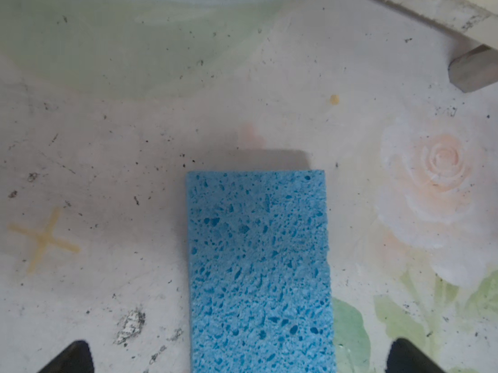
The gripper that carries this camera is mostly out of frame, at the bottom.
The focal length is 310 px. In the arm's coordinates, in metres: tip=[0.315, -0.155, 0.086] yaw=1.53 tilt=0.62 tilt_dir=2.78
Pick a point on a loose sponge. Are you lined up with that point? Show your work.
Loose sponge: at (260, 300)
Where the gripper would land if it went straight down: (213, 311)
Gap right in the picture ≈ 0.024 m
Gap up in the picture ≈ 0.004 m
Picture right, in the arm's axes = (cos(yaw), sin(yaw)) = (cos(1.53), sin(1.53)) = (0.041, 0.999)
Picture up, in the arm's axes = (-sin(yaw), cos(yaw)) = (-0.999, 0.041)
Move = gap right · picture right + gap up · picture up = 0.024 · (0.041, 0.999) + 0.004 · (-0.999, 0.041) = (-0.003, 0.024) m
Target = tip + move = (0.315, -0.155) + (-0.003, 0.024) = (0.312, -0.131) m
Length of the move = √((-0.003)² + 0.024²) = 0.024 m
Lined up (within 0.02 m)? 0.024 ≥ 0.02, so no
